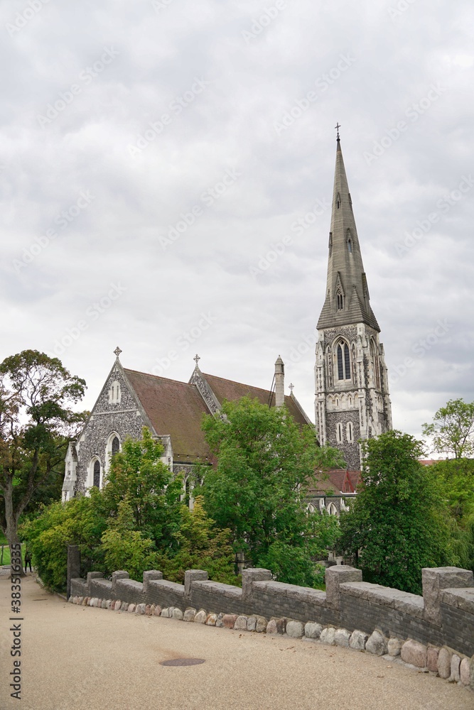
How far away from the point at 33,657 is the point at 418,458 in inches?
879

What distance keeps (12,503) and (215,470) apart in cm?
1521

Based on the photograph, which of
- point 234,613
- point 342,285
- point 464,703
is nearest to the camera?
point 464,703

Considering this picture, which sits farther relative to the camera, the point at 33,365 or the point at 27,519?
the point at 33,365

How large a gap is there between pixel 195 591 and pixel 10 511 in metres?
23.4

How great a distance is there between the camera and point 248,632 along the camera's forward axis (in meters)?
9.24

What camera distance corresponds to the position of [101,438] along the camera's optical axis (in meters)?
29.6

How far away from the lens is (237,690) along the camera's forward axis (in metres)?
6.06

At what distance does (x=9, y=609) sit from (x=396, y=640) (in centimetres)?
1145

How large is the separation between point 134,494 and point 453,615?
38.9ft

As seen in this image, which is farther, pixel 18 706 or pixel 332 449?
pixel 332 449

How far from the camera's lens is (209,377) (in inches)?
1359

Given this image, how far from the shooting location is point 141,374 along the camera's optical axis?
101 feet

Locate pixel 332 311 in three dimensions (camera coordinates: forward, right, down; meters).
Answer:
(45.50, 7.65, -3.48)

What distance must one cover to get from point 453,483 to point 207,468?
22855mm

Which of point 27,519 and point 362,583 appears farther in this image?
point 27,519

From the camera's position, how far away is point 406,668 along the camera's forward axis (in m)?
6.72

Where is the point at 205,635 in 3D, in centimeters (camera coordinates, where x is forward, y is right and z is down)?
(915, -51, 449)

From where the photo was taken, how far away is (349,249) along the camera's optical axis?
153ft

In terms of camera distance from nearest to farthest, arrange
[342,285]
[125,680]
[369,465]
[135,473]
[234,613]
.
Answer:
[125,680] < [234,613] < [135,473] < [369,465] < [342,285]

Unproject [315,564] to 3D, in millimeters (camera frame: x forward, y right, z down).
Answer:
(19859, 2745, 7283)

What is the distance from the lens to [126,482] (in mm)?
16969

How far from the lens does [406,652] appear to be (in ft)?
22.6
